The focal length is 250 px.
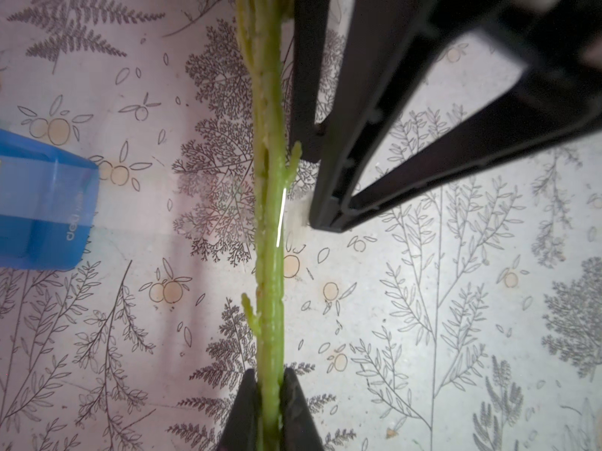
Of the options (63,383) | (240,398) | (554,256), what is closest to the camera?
(240,398)

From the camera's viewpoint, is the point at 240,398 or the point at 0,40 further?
the point at 0,40

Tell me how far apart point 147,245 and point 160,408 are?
73 millimetres

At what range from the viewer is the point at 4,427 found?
3.86 inches

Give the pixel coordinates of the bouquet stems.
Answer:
(269, 242)

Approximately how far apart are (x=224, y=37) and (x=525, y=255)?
7.38 inches

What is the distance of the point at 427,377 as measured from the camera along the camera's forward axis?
13.2 cm

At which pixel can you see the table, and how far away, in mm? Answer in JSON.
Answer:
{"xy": [468, 312], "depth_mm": 138}

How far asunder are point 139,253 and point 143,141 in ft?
0.168

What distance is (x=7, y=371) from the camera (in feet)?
0.327

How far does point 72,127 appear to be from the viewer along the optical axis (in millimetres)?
111

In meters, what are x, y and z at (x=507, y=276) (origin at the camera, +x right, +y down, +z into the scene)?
(0.105, 0.025, 0.143)

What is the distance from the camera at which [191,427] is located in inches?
4.38

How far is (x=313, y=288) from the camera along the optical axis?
0.411 ft

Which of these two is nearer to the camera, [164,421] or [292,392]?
[292,392]

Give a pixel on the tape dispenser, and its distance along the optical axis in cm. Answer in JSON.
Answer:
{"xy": [18, 203], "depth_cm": 8.2}

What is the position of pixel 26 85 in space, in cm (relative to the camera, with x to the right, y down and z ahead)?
(-13.3, -6.4, 10.9)

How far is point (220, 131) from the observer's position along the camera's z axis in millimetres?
123

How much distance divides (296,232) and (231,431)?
80 mm

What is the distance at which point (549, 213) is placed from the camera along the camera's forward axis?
149 mm
